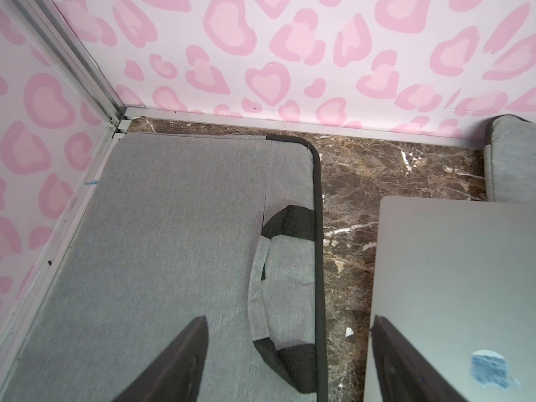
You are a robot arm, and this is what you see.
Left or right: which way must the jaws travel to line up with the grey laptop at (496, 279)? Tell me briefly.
Right for the grey laptop at (496, 279).
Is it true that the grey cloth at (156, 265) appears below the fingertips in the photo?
No.
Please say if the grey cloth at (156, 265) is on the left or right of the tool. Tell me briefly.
Left, that's it.
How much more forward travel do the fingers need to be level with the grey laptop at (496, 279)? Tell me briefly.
About 10.9 centimetres, forward only.
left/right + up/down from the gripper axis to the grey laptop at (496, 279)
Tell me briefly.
The gripper should go 21.2 centimetres right and 8.4 centimetres down.
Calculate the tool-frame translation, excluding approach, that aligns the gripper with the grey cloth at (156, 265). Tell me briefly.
Move 15.6 centimetres left and 9.6 centimetres down.
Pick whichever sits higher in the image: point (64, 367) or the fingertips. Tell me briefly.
The fingertips are higher in the image.
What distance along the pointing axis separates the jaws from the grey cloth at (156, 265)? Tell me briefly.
Around 14.2 centimetres to go.
